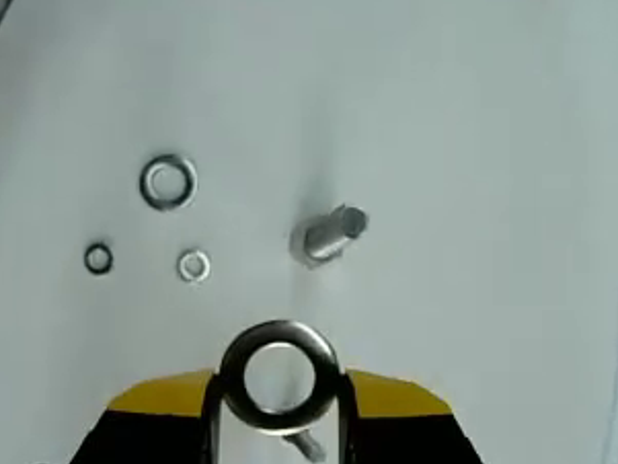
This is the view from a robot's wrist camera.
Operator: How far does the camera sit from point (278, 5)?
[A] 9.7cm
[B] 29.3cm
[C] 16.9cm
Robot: B
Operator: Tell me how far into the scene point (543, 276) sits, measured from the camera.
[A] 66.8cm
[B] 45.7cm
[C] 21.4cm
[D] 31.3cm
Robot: D
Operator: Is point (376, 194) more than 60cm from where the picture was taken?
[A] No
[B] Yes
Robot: A
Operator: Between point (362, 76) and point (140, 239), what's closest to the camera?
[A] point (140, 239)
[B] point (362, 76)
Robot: A
